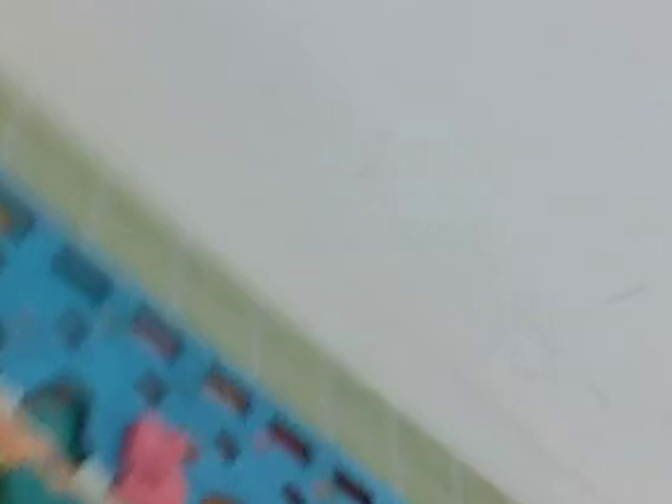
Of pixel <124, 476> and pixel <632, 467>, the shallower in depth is pixel <124, 476>.
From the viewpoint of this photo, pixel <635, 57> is 64.6 cm away.
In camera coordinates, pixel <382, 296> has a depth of 71.0 cm.
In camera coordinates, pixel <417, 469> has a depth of 70.9 cm.
